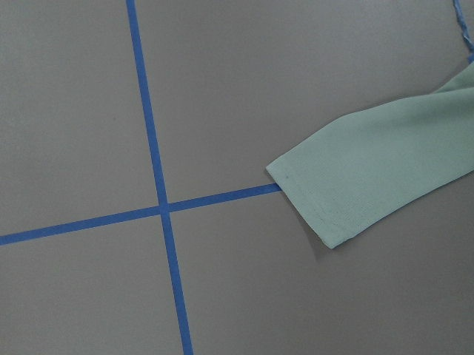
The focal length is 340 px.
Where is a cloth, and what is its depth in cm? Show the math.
Location: (379, 157)
Edges: (366, 110), (416, 198)
Apparent size = sqrt((416 - 366)^2 + (198 - 110)^2) = 101 px
Physical size: about 11.8 cm
Depth = focal length * physical size / apparent size = 340 * 11.8 / 101 = 39.7 cm
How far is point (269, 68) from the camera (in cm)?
41.4
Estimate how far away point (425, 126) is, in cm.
40.8
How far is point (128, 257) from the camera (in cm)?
38.0
